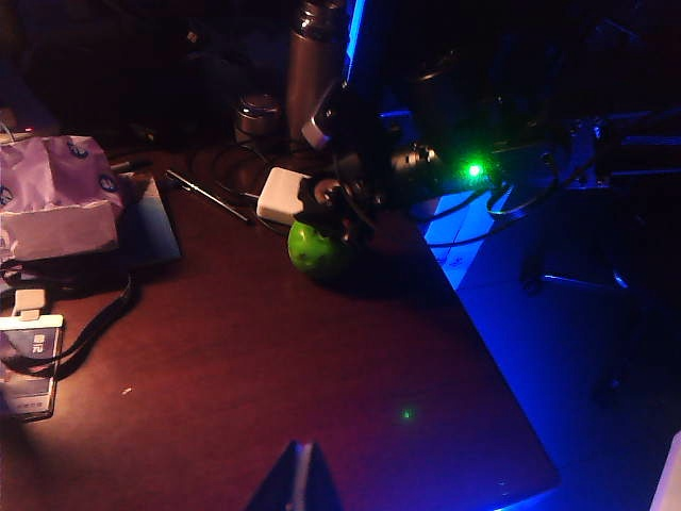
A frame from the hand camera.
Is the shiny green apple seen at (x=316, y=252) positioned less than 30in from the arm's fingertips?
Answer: Yep
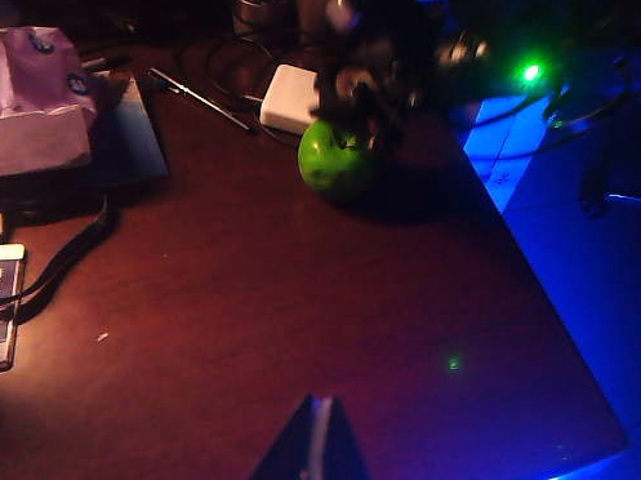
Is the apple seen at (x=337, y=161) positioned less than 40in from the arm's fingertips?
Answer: Yep
